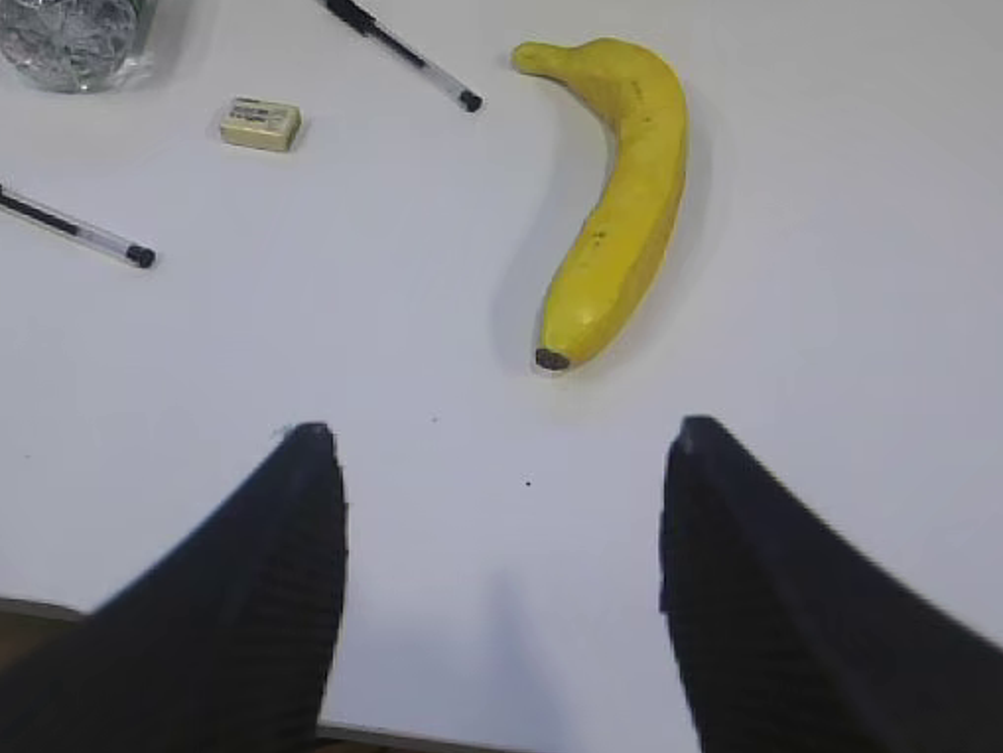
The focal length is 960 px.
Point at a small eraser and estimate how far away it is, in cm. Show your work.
Pixel: (265, 125)
Edge pixels: (226, 119), (296, 130)
Size in pixels = sqrt((296 - 226)**2 + (130 - 119)**2) = 71 px
Real size ~ 3.3 cm
Distance = focal length * real size / size in pixels = 960 * 3.3 / 71 = 44.6 cm
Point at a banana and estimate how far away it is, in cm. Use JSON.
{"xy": [619, 79], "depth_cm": 44.8}
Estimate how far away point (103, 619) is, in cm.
7.7
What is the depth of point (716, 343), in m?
0.395
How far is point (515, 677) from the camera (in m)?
0.314
